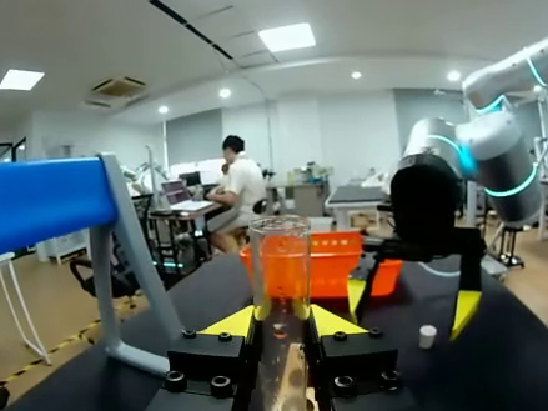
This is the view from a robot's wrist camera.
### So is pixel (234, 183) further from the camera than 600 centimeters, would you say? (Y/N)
N

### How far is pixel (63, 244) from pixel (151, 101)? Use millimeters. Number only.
2845

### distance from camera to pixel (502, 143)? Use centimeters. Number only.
25.1

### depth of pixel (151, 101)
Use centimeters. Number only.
407.2

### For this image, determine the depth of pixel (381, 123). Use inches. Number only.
188.4

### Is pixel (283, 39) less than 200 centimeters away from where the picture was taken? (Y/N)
N

